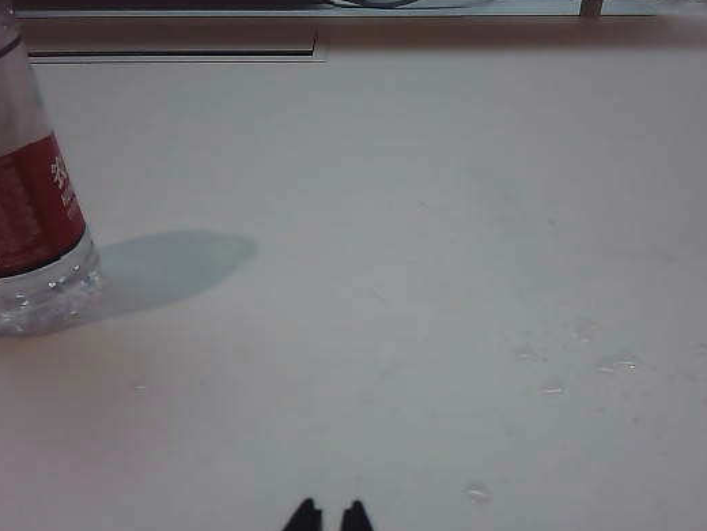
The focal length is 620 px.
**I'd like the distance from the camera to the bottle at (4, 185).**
Around 10.4 inches.

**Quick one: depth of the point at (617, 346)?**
Around 11.2 inches.

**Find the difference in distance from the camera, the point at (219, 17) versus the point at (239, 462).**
Around 19.5 inches.

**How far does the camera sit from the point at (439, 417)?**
Around 10.0 inches.

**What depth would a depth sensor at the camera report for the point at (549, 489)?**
Around 8.9 inches.

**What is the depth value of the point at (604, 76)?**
Around 22.4 inches.

